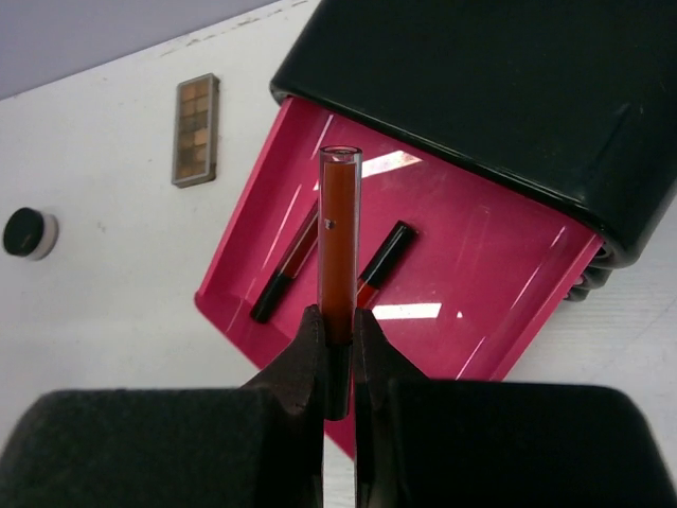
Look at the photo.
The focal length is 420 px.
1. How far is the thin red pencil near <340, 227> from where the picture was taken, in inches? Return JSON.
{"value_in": 4.9}
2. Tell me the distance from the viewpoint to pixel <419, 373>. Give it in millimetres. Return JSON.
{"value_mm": 89}
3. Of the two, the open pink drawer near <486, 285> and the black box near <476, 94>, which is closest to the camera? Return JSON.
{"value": "black box"}
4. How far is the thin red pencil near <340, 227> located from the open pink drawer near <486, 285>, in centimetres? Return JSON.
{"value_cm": 11.2}
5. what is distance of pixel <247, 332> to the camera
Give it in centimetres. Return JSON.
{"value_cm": 25.2}
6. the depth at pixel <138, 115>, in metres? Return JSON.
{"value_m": 0.516}
